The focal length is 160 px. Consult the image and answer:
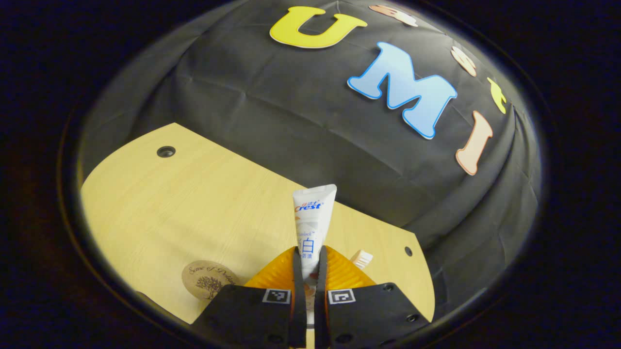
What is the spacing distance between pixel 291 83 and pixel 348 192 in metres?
0.509

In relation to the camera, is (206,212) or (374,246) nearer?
(206,212)

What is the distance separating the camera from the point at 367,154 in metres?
0.503

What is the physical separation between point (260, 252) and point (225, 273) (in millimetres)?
86

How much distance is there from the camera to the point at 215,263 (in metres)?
0.179

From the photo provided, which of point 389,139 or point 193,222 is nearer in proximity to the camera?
point 193,222

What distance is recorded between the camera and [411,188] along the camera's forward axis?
0.514 meters

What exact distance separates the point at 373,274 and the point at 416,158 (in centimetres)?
44.8

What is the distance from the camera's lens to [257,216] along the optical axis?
0.313 metres

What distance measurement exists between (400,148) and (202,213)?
598 mm

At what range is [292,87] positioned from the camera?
462 millimetres

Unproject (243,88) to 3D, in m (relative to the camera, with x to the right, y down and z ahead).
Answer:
(-0.257, -0.382, 0.454)

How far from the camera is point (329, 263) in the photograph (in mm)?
103

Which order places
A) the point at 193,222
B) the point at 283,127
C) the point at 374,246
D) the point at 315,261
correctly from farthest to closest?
the point at 283,127 → the point at 374,246 → the point at 193,222 → the point at 315,261

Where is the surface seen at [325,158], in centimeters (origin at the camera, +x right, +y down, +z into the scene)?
(5.0, -7.9, 55.1)

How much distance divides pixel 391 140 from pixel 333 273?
50.1 cm

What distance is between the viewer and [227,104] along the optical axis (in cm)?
48.2

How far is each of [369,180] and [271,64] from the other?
1.999 feet

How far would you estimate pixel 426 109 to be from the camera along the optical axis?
1.251ft

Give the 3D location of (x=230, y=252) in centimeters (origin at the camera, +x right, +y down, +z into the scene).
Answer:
(-14.1, 14.7, 21.3)

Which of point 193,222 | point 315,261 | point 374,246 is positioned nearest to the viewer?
point 315,261

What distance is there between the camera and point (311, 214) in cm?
13.1

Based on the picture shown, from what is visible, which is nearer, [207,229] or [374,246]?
[207,229]
